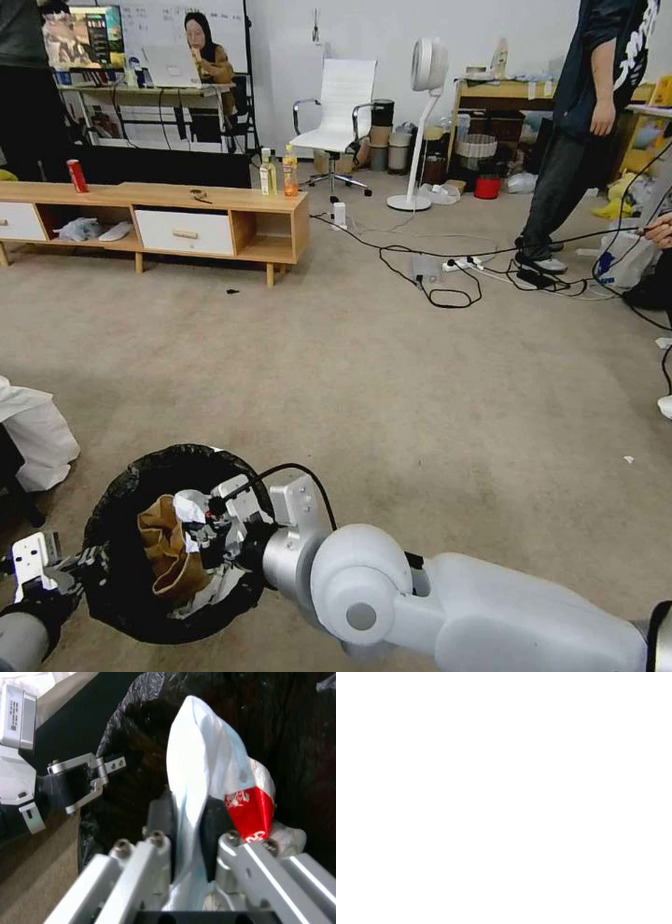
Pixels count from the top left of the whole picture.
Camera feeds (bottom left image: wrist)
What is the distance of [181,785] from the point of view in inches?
4.17

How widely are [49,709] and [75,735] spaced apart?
0.089 metres

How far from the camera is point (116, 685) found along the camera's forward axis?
0.532 m

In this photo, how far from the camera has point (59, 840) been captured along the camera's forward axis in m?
0.769

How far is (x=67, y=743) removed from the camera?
0.547 metres

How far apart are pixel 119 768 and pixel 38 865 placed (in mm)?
773

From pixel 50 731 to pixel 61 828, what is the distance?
411mm

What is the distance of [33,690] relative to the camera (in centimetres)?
41.3

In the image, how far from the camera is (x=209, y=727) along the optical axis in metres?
0.111

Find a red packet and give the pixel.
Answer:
(251,811)

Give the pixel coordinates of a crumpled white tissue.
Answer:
[200,759]

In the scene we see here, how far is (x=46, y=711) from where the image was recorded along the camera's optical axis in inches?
18.63

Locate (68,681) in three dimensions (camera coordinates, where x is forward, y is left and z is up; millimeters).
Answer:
(443, 255, 225)

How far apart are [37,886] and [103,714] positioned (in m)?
0.588

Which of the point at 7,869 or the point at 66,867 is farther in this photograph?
the point at 7,869

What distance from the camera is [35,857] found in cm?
77.9

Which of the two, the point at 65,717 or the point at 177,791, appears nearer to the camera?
the point at 177,791

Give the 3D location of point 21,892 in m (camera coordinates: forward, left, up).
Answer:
(0.715, 0.603, -0.295)

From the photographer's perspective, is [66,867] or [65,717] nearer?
[65,717]
